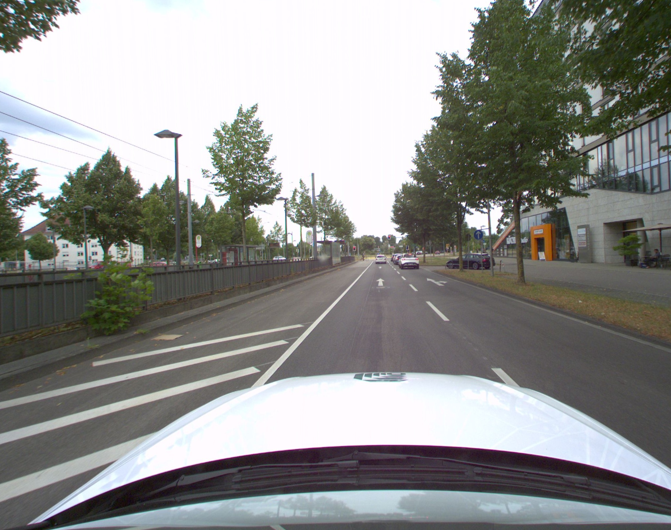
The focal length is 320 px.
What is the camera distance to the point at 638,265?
19802mm

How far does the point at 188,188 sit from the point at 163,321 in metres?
25.8

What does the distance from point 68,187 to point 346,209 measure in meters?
28.6

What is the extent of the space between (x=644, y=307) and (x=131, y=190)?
138 ft

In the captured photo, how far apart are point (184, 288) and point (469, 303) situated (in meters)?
8.07

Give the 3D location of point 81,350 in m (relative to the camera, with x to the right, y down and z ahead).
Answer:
(-3.86, 1.29, 5.52)

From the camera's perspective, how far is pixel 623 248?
20.8 meters

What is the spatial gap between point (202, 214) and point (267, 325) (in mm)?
46477

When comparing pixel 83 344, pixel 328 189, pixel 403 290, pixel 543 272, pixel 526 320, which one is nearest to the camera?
pixel 83 344

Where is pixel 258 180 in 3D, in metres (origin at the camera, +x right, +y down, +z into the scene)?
(-3.16, -3.52, 13.77)

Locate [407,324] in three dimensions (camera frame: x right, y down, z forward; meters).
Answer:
(1.59, 1.26, 6.77)

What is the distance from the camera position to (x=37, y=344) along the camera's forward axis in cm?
536

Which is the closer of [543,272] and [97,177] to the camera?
[543,272]

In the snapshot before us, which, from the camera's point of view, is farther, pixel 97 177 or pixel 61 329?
pixel 97 177

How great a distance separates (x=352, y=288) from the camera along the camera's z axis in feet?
48.1

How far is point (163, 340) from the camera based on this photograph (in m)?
6.45

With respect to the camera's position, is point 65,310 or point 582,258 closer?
point 65,310

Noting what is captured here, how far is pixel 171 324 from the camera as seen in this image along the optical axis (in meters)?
7.41

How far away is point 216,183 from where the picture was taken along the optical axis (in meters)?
13.2

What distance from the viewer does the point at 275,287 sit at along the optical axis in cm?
1481

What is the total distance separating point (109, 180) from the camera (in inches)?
1503

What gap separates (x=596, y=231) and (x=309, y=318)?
29233mm

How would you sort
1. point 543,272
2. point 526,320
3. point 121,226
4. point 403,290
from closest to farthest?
1. point 526,320
2. point 403,290
3. point 543,272
4. point 121,226
